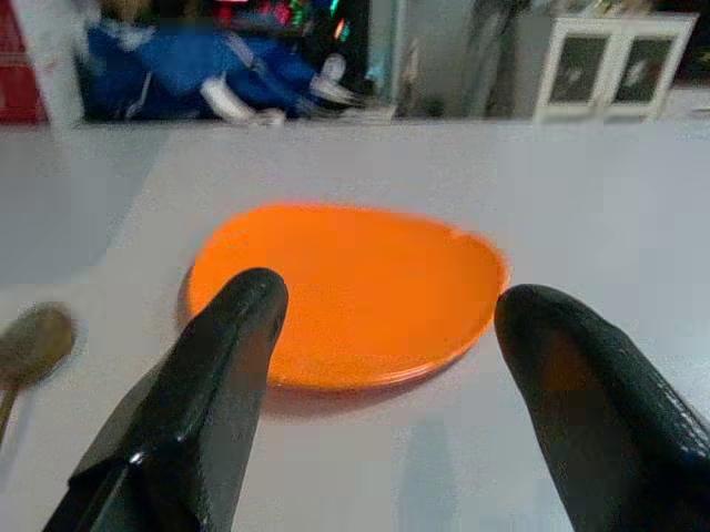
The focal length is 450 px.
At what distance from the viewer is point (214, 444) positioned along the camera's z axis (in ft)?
0.21

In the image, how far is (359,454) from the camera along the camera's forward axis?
0.20 m

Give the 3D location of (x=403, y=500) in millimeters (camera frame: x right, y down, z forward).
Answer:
(15, 94, 178)

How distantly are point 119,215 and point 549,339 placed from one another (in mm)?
400

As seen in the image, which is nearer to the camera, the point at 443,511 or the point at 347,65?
the point at 443,511

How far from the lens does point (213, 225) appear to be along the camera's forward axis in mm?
382

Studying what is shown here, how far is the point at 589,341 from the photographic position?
0.07m

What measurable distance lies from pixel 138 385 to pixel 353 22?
1.20 metres

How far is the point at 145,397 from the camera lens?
6.3 centimetres

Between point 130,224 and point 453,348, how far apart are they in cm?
28.9

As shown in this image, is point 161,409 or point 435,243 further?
point 435,243

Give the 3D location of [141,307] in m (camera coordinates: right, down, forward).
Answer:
(-0.137, 0.027, 0.273)

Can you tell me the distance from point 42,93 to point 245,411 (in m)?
0.76

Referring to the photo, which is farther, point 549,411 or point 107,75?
point 107,75

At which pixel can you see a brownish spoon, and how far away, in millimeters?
(28,345), 230 millimeters

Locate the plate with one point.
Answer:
[350, 288]

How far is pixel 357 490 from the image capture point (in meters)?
0.18

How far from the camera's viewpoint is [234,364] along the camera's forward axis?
70 mm

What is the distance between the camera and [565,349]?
0.255 ft
